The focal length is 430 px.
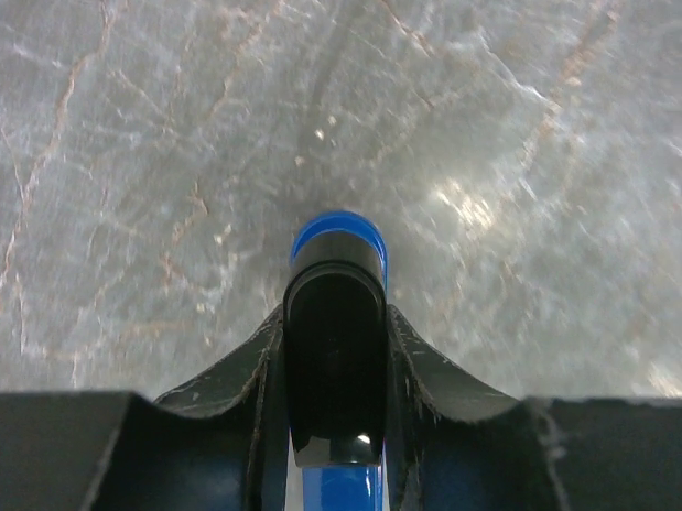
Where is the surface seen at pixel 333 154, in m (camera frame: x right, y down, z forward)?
(-0.003, -0.041, 0.176)

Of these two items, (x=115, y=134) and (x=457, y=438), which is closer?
(x=457, y=438)

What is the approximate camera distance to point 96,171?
7.08 inches

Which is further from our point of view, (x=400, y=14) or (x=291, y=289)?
(x=400, y=14)

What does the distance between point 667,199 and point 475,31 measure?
0.343ft

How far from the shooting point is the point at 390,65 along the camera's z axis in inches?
6.67

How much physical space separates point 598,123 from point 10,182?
24.4 cm

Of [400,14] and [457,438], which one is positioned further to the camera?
[400,14]

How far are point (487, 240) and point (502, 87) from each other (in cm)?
6.1

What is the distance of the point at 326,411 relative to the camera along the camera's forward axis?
0.12m

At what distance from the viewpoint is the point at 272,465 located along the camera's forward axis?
0.275ft

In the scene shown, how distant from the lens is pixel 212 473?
5.5 cm

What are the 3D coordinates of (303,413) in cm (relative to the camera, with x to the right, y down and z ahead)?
(-1.0, 4.3, 11.6)

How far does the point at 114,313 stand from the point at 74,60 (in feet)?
0.35

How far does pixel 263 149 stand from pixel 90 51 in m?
0.08

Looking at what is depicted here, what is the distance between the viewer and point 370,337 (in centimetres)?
11.3

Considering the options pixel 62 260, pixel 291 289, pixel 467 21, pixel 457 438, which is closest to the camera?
pixel 457 438

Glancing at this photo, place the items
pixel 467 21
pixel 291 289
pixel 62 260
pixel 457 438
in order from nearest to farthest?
pixel 457 438
pixel 291 289
pixel 467 21
pixel 62 260

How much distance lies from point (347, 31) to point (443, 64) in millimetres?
40

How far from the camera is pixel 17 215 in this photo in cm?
18.4

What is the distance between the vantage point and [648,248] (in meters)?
0.18

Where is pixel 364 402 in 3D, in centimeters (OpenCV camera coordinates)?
(0.6, 3.9, 11.5)

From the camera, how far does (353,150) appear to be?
17.5cm
